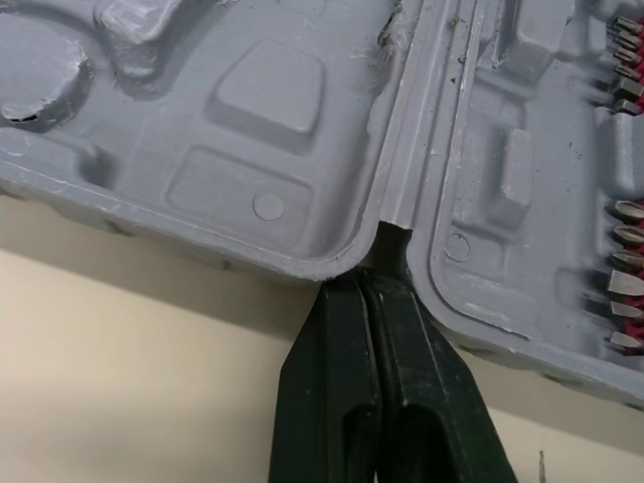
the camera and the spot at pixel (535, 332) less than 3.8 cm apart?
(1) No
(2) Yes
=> 1
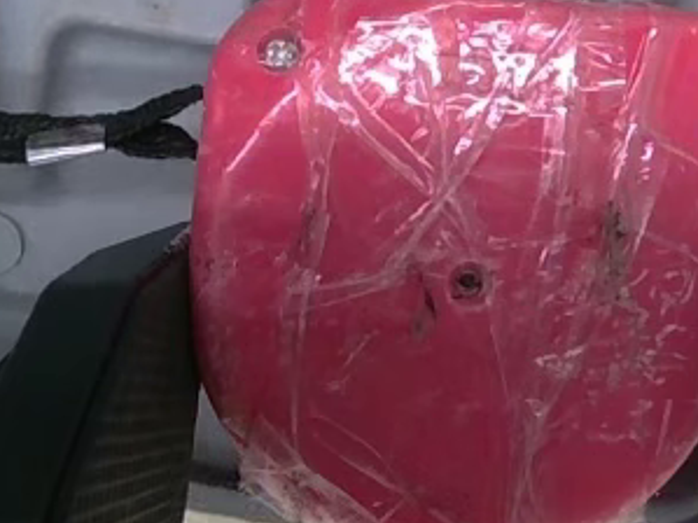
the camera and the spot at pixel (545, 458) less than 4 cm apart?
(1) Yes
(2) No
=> 2
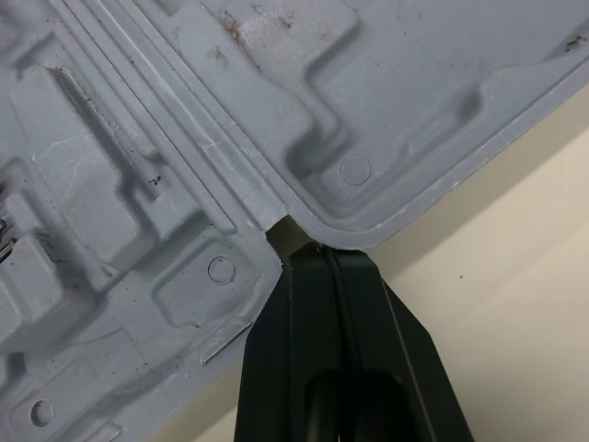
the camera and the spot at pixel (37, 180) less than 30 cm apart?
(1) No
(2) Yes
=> 2
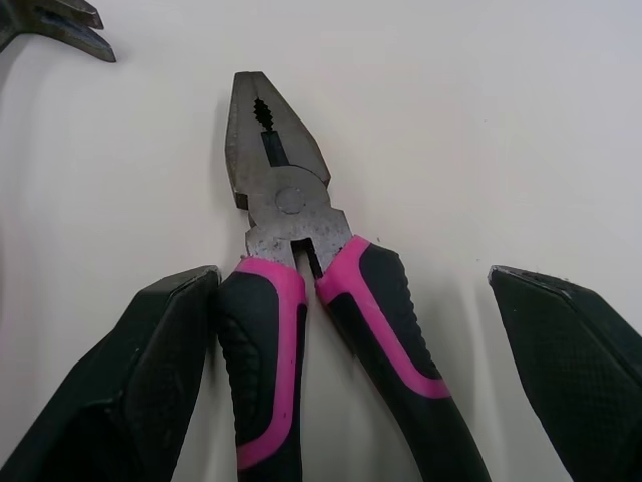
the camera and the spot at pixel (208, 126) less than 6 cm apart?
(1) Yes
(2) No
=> 2
